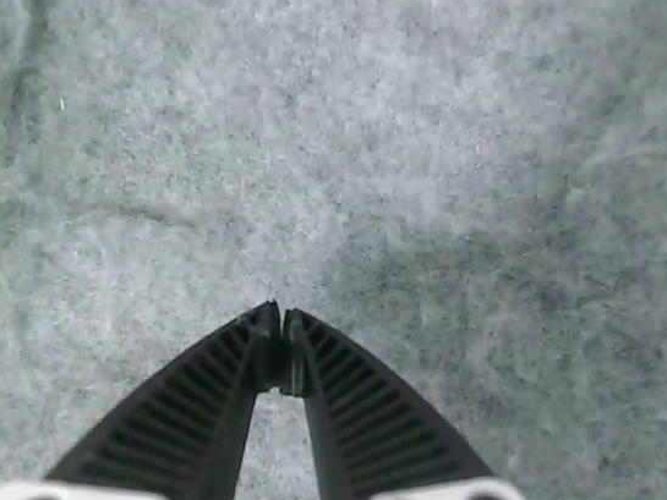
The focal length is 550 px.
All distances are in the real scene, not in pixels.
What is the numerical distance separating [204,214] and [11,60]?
0.252ft

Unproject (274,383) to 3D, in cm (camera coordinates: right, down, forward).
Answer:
(-1.3, 2.9, 12.2)

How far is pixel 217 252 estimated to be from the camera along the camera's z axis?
0.154m

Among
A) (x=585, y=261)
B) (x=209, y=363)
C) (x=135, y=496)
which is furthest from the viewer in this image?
(x=585, y=261)

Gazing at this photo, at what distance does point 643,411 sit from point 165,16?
16.8 centimetres

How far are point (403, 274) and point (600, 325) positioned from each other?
0.167 ft

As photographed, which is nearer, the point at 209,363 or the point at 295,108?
the point at 209,363

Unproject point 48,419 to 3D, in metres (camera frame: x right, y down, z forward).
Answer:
(-0.079, 0.047, 0.155)

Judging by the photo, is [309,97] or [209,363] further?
[309,97]

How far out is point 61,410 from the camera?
15.4cm

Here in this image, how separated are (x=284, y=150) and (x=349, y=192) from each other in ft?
0.072

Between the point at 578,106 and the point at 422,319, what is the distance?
0.070 m

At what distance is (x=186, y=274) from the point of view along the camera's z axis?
154mm

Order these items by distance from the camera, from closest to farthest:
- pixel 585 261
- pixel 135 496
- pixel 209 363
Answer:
pixel 135 496, pixel 209 363, pixel 585 261

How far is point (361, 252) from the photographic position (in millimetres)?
151

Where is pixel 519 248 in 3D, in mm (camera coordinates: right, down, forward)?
(49, 0, 146)

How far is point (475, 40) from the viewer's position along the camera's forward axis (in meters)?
0.152

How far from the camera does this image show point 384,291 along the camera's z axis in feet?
0.488

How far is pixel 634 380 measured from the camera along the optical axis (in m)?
0.141

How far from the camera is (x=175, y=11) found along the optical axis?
6.31 inches

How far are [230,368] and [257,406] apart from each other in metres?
0.044

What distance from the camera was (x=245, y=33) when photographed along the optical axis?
15.8cm

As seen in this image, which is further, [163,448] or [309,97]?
[309,97]
